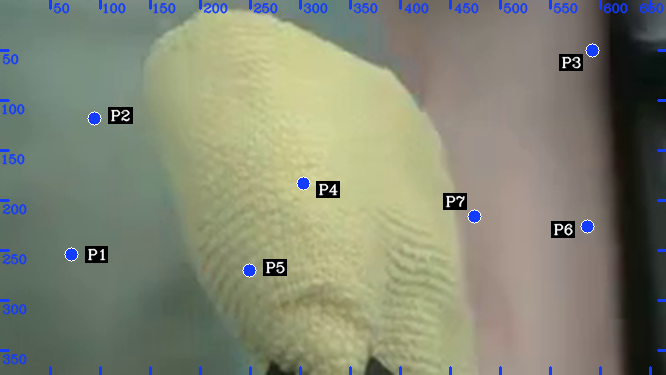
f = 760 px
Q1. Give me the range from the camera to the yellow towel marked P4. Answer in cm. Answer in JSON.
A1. {"result_cm": 11.0}

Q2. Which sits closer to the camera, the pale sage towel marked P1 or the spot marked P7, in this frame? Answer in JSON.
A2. {"result": "pale sage towel marked P1"}

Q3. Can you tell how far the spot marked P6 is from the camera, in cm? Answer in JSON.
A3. {"result_cm": 32.8}

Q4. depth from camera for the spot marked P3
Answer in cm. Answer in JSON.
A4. {"result_cm": 39.4}

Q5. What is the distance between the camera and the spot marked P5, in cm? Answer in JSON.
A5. {"result_cm": 10.6}

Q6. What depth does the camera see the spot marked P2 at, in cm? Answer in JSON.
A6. {"result_cm": 22.2}

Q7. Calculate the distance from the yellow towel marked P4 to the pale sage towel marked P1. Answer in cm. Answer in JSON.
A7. {"result_cm": 11.1}

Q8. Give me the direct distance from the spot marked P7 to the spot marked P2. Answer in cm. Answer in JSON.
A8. {"result_cm": 14.5}

